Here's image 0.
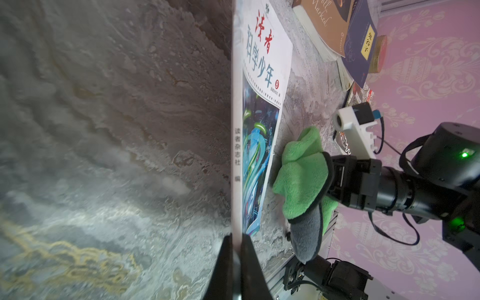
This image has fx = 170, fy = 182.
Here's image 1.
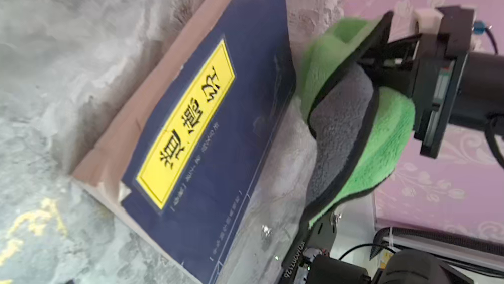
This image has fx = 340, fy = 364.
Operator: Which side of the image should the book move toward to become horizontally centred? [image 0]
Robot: left
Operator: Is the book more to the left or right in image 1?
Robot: left
